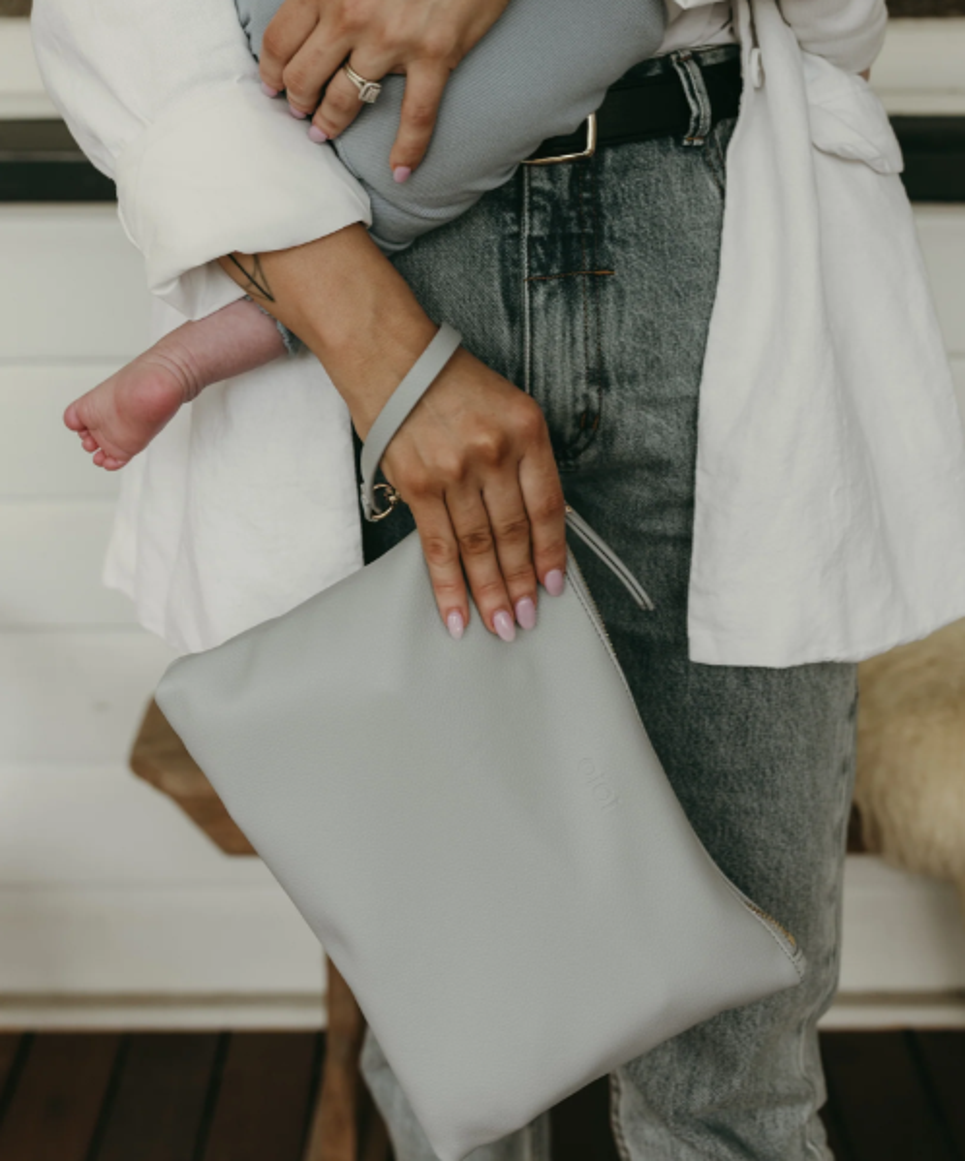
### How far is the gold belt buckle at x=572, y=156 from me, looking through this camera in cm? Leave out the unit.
97.1

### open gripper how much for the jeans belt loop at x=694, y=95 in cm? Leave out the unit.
1.3

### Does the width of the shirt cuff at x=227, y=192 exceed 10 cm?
yep

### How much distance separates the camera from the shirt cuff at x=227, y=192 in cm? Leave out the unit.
93.6

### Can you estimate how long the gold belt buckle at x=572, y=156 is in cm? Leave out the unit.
4.6

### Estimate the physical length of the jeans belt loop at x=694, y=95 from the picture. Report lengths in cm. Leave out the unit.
5.9

